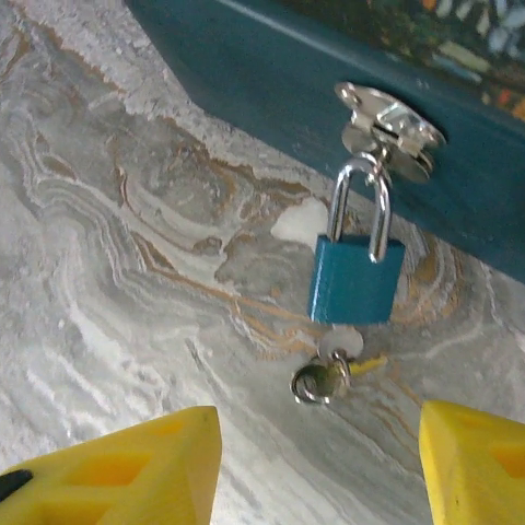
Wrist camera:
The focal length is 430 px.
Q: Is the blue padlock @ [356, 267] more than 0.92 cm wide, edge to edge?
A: Yep
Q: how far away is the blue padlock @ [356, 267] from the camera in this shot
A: It's 11.5 cm away.
